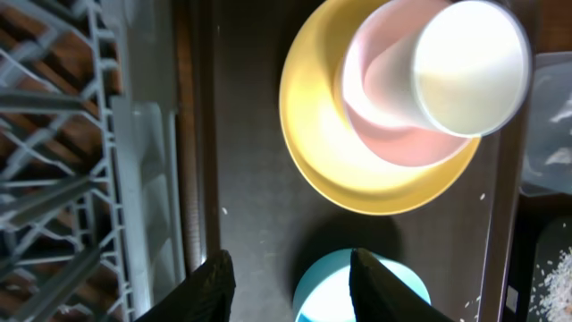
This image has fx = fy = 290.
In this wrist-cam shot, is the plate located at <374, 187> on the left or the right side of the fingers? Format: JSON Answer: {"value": "right"}
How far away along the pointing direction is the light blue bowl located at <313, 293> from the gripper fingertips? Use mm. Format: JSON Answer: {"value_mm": 84}
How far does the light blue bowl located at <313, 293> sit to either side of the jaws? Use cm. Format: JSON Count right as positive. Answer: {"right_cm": 2.0}
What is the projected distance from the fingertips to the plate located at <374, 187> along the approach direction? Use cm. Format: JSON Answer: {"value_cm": 14.9}
